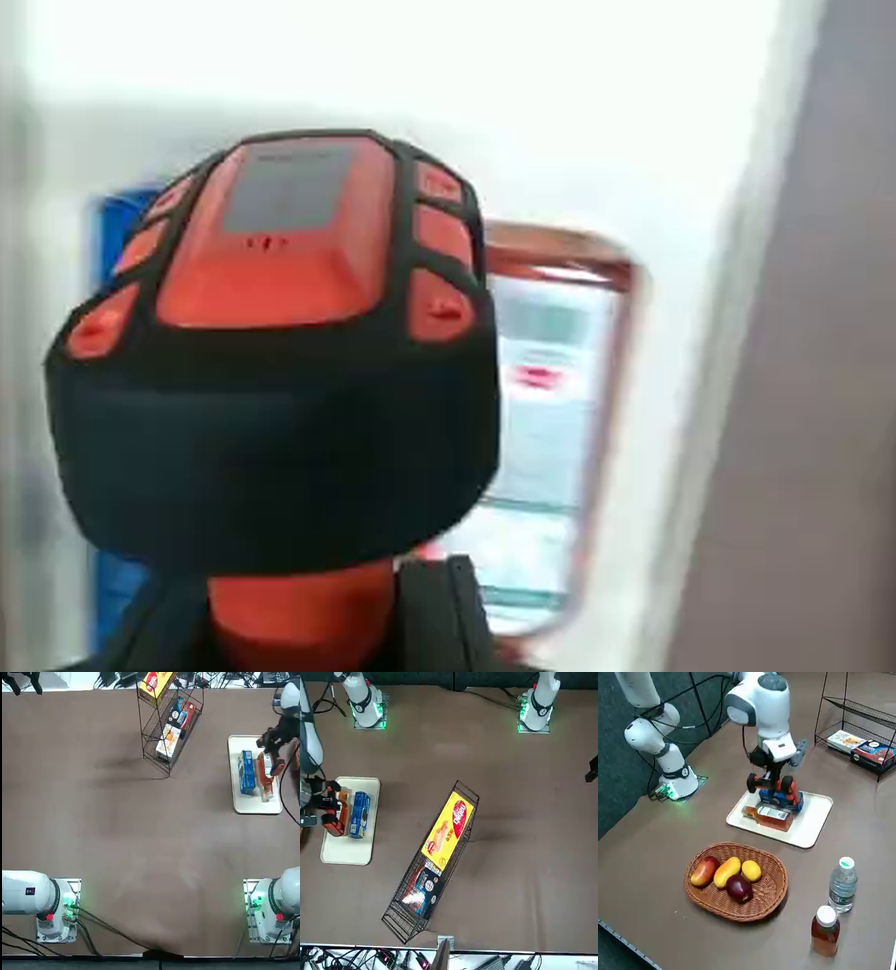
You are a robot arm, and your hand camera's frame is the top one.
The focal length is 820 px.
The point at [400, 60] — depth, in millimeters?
Approximately 274 mm
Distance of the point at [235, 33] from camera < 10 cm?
Nope
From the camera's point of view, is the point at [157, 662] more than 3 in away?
Yep
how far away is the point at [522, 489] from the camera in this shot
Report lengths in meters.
Approximately 0.254 m
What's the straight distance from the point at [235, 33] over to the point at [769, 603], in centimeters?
Approximately 29.5 cm
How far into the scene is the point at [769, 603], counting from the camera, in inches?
Approximately 13.2 in
